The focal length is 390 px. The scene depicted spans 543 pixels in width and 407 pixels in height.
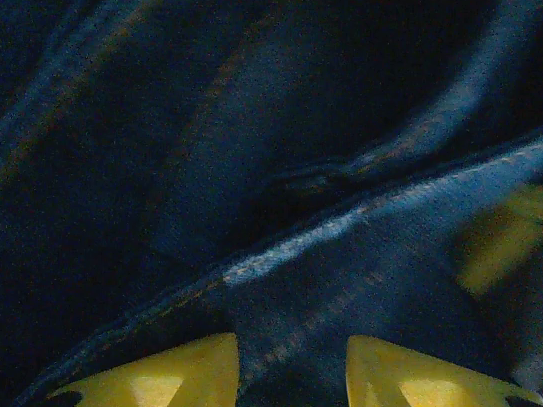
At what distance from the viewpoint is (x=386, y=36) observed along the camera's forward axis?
0.12 m

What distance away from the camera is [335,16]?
0.12m

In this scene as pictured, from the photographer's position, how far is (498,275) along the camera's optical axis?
124 millimetres

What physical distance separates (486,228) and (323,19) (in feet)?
0.28

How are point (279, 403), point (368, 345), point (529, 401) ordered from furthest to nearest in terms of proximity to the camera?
point (279, 403) > point (368, 345) > point (529, 401)

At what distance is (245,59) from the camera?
11.9 cm

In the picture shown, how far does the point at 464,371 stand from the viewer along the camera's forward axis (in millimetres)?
68

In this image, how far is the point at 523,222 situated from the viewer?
4.61 inches

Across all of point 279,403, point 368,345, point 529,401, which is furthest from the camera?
point 279,403

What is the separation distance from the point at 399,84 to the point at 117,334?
0.11 m

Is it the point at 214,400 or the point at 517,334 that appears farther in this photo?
the point at 517,334

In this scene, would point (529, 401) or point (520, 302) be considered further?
point (520, 302)

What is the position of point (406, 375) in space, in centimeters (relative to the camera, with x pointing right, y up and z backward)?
(2.4, -3.1, -6.8)

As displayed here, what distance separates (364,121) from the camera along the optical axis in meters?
0.12

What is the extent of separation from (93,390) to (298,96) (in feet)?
0.32

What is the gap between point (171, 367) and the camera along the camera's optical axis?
0.238 ft

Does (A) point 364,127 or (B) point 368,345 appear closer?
(B) point 368,345

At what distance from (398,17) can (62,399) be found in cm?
13.0

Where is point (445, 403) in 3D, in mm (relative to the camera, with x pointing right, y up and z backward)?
(31, -36, -68)

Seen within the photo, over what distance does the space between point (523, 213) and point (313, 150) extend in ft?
0.22

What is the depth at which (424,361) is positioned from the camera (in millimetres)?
72

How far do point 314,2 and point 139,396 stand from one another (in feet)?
0.38

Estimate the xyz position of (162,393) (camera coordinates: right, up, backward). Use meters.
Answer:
(-0.020, -0.035, -0.071)
